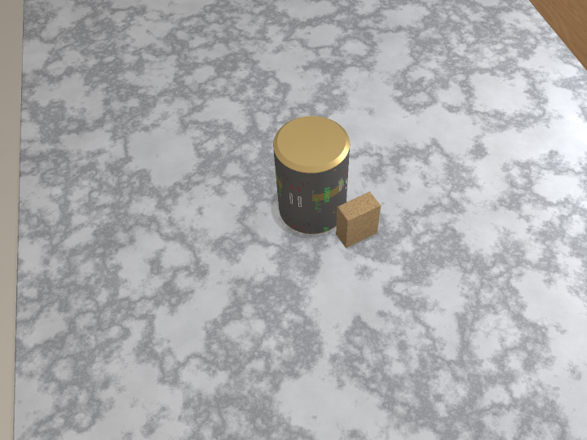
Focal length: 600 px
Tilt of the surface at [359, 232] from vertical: 0°
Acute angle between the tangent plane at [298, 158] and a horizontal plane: 0°
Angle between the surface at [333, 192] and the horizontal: 90°
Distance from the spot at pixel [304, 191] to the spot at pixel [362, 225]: 3 inches
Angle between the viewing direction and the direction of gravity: 36°
